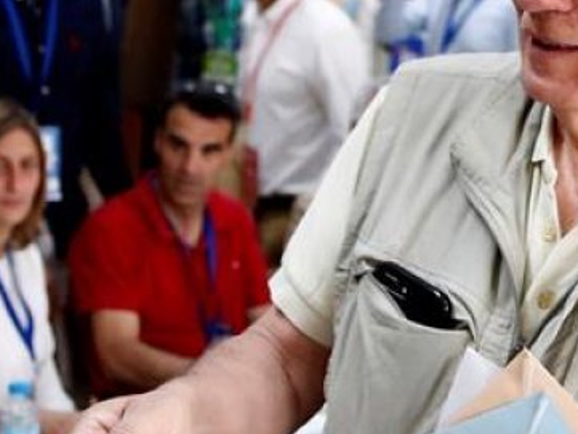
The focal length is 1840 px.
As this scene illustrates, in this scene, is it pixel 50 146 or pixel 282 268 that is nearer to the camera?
pixel 282 268

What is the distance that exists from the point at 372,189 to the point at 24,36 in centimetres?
338

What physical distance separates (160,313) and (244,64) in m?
2.17

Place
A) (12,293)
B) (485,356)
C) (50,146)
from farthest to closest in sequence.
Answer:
1. (50,146)
2. (12,293)
3. (485,356)

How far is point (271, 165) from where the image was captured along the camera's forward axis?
657 cm

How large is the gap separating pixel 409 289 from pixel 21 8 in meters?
3.52

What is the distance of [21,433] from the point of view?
3684 millimetres

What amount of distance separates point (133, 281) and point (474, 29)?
2862 mm

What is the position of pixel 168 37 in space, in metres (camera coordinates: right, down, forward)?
(-0.50, -0.75, 7.72)

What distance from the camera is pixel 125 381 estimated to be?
4703mm

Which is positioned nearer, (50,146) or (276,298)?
(276,298)

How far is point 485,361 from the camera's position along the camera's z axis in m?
1.84

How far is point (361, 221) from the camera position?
2.05 metres

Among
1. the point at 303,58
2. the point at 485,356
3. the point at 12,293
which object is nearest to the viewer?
the point at 485,356

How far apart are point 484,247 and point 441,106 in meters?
0.19

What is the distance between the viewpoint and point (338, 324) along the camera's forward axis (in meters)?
2.03

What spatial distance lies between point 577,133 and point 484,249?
0.50 feet

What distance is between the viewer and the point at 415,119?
206 centimetres

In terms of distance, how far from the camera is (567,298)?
1.86 meters

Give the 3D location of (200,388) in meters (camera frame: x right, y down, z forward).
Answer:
(-0.10, 0.19, 2.05)

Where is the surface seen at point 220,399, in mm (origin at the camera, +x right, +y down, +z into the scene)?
(-77, 204, 2053)

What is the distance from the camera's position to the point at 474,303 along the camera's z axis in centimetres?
192
